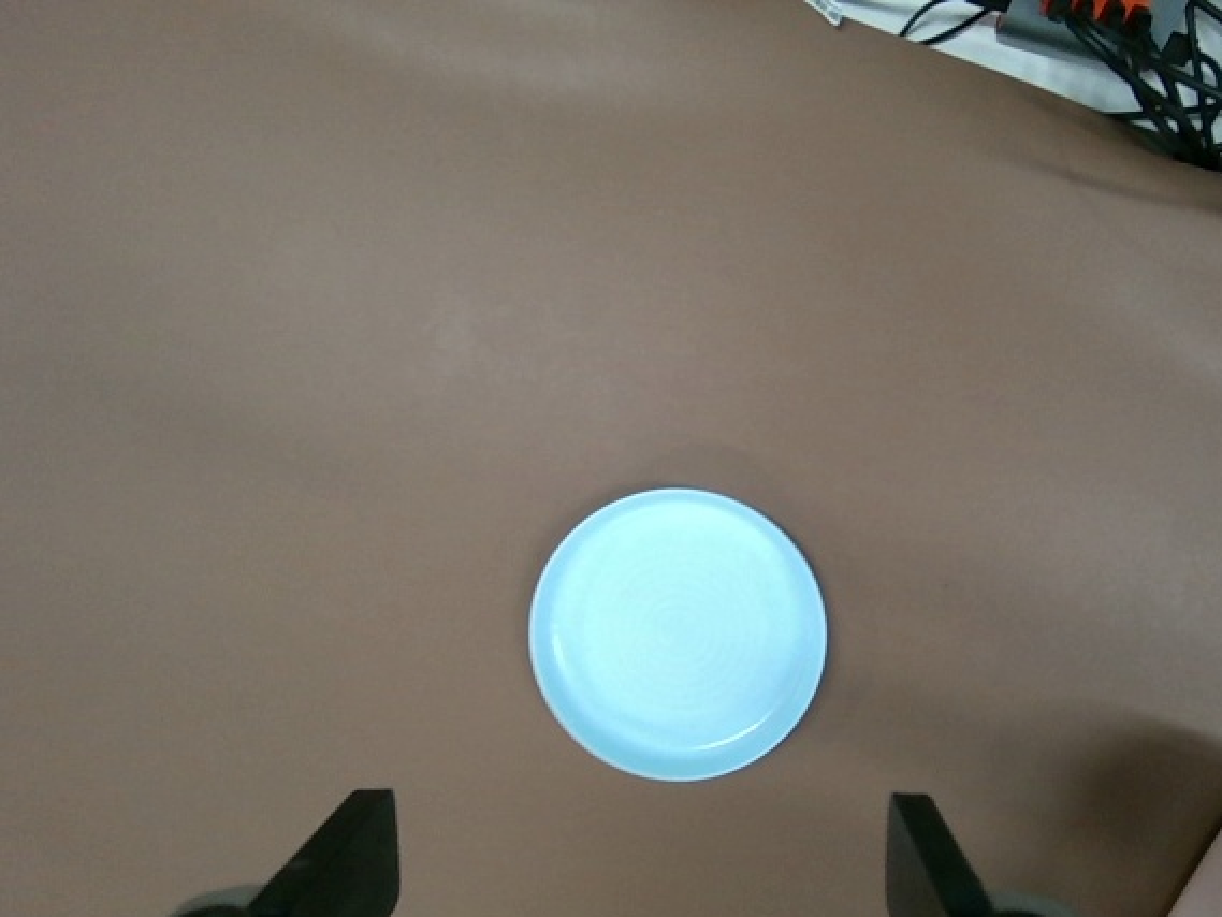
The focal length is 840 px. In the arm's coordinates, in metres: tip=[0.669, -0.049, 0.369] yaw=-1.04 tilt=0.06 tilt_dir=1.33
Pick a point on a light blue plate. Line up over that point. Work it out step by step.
Light blue plate: at (679, 613)
Spot straight below the gripper: (705, 596)
Offset right in the image ≈ -0.017 m
Offset up in the image ≈ -0.011 m
Image right, in the arm's axes = (cos(yaw), sin(yaw)) = (cos(-1.04), sin(-1.04)) = (0.506, -0.862)
Image up, in the arm's axes = (-sin(yaw), cos(yaw)) = (0.862, 0.506)
Move = offset right × image right + offset up × image up = -0.017 × (0.506, -0.862) + (-0.011) × (0.862, 0.506) = (-0.018, 0.009) m
New position = tip + move = (0.669, -0.049) + (-0.018, 0.009) = (0.651, -0.040) m
Length of the move = √((-0.018)² + 0.009²) = 0.02012 m
Lined up before moving (within 0.02 m)? 0.02012 ≥ 0.02, so no
